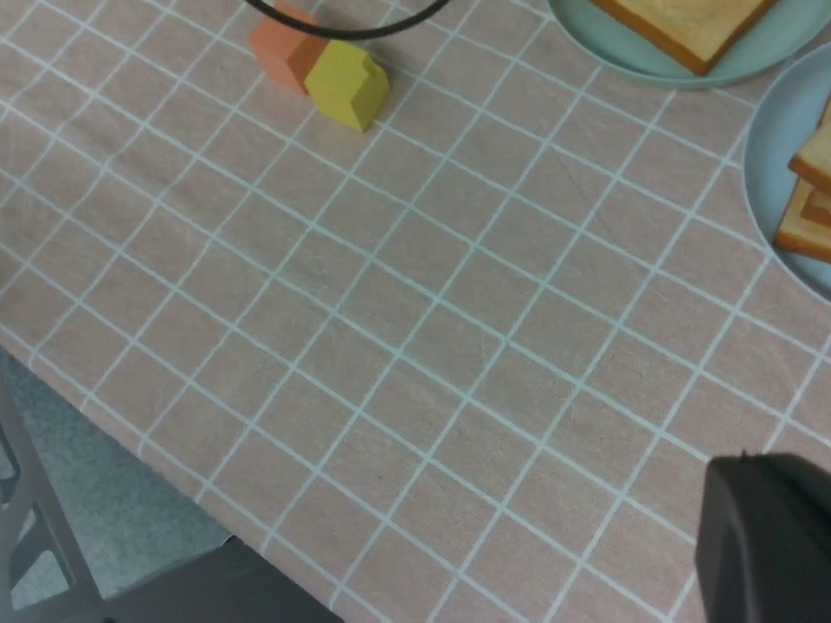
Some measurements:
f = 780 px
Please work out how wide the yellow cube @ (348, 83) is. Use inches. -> Maybe 1.8 inches.
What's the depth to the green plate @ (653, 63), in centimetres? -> The camera is 48.2 centimetres from the green plate @ (653, 63).
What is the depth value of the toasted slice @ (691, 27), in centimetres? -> Somewhere near 46.5 centimetres.
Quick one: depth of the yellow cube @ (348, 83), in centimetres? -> Its depth is about 46.9 centimetres.
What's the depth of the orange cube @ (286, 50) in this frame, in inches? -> I'd say 19.0 inches.
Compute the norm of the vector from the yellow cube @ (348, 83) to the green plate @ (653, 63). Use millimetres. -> About 186 millimetres apart.
